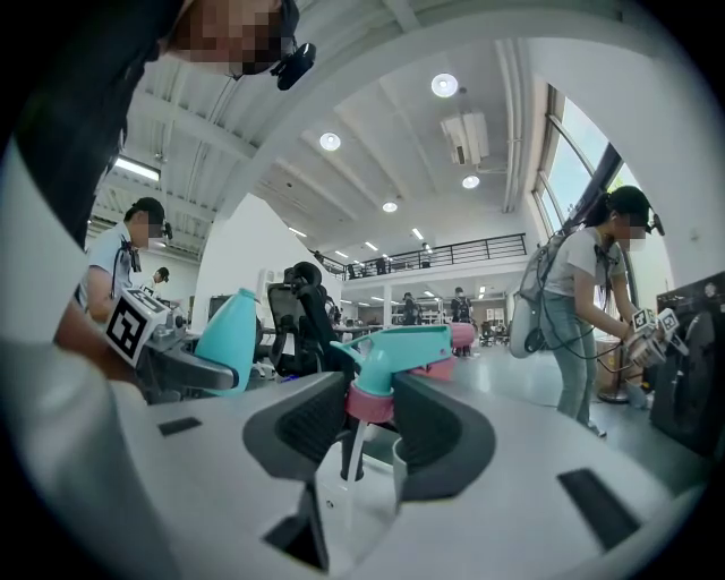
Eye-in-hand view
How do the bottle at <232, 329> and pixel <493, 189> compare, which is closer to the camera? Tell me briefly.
Going with the bottle at <232, 329>.
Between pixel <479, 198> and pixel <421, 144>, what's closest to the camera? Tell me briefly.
Looks like pixel <421, 144>.
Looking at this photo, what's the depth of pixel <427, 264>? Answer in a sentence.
Pixel <427, 264> sits about 6.14 metres away.
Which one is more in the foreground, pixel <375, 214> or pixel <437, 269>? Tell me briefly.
Should be pixel <437, 269>.
